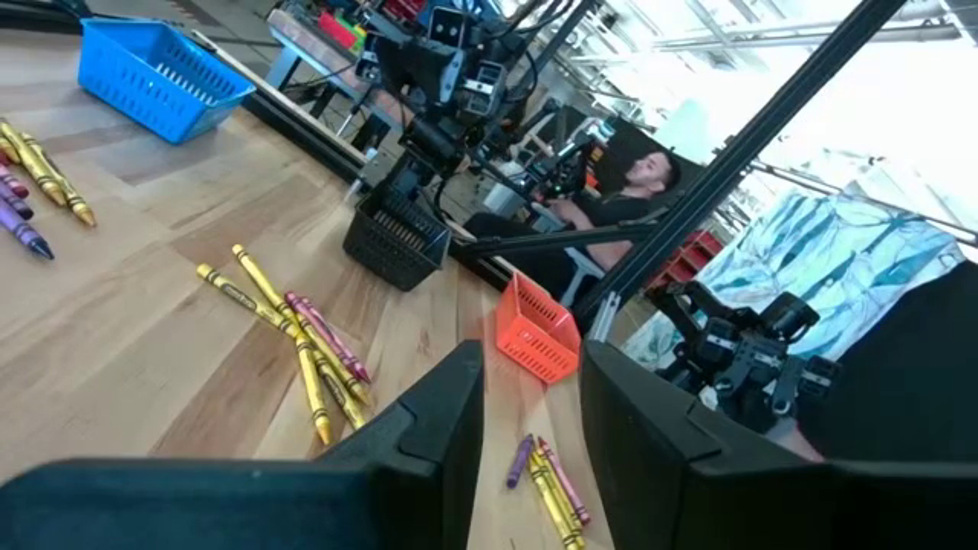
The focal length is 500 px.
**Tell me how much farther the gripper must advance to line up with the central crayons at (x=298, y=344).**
234 mm along the approach axis.

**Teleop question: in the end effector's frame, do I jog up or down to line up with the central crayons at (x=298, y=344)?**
Shift down.

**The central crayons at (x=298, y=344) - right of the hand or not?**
no

